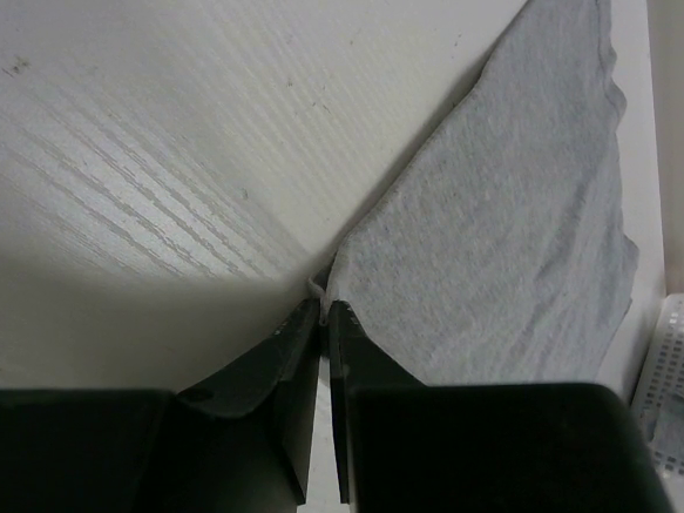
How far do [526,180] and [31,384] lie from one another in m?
0.23

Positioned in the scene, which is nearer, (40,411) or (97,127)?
(40,411)

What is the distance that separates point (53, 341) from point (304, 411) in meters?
0.06

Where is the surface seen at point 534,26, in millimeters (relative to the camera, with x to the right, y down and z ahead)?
(98, -117, 232)

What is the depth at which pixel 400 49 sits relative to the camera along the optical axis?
0.16m

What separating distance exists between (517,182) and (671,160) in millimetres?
404

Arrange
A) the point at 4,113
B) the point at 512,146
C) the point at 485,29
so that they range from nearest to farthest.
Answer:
the point at 4,113, the point at 485,29, the point at 512,146

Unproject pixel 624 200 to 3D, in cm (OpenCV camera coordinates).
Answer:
(26.3, -5.2, 42.4)

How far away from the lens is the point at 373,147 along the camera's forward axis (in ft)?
0.53

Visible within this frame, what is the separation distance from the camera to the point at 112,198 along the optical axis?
0.10m

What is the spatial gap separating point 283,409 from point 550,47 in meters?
0.25

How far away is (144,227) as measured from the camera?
10.9 cm

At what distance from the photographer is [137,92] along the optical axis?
0.336 feet

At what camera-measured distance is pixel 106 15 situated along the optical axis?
0.313ft

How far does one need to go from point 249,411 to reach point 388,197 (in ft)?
0.40

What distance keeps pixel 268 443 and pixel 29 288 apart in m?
0.06

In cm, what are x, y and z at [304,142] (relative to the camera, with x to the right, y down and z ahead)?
(-1.1, -3.5, 14.0)

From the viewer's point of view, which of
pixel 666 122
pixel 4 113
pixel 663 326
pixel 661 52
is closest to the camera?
pixel 4 113

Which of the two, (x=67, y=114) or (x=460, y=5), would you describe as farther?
(x=460, y=5)

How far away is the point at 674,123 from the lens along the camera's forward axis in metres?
0.48

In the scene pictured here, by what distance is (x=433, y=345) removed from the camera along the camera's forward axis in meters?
0.21

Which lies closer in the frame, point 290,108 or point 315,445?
point 290,108

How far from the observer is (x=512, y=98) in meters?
0.22
